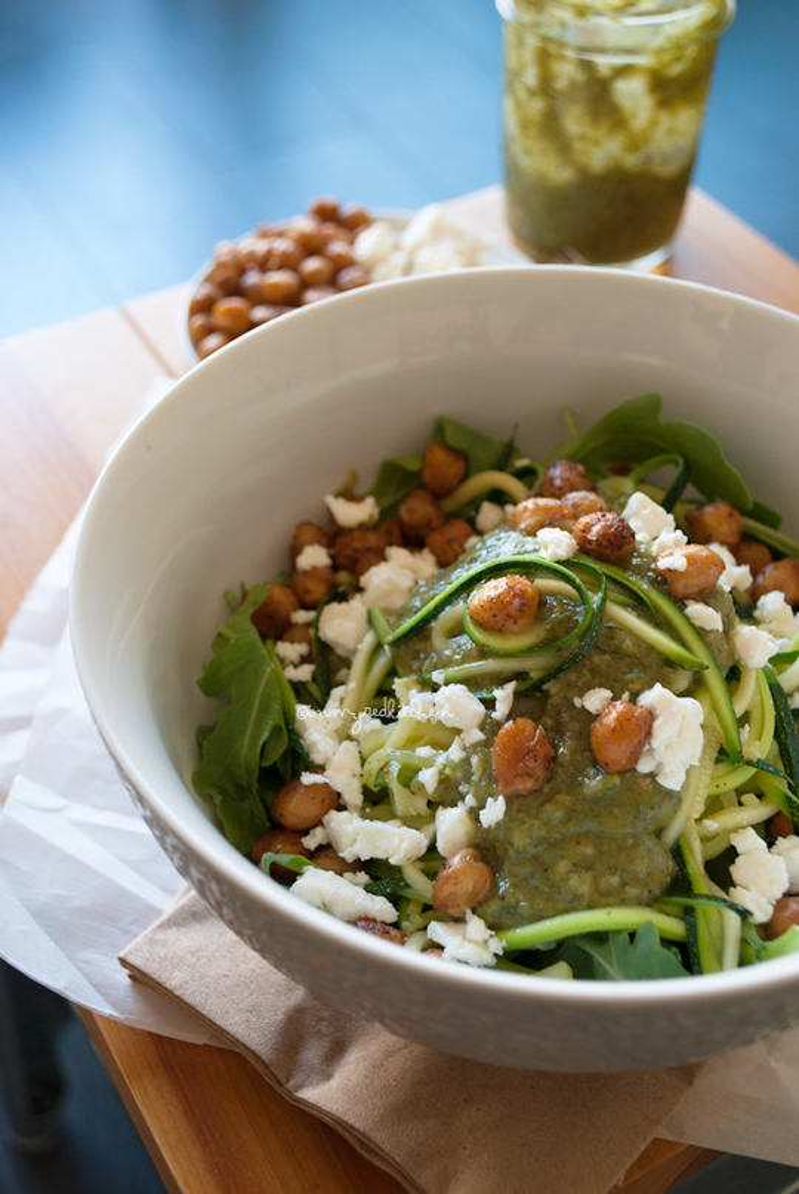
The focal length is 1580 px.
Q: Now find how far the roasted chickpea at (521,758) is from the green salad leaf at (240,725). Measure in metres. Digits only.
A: 0.052
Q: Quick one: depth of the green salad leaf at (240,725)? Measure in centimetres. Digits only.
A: 26.8
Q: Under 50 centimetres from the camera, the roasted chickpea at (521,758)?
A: Yes.
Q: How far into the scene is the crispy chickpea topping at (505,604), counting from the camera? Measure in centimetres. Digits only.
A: 25.5
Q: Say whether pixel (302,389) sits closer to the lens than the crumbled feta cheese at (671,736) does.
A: No.
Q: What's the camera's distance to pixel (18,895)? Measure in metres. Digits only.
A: 0.273
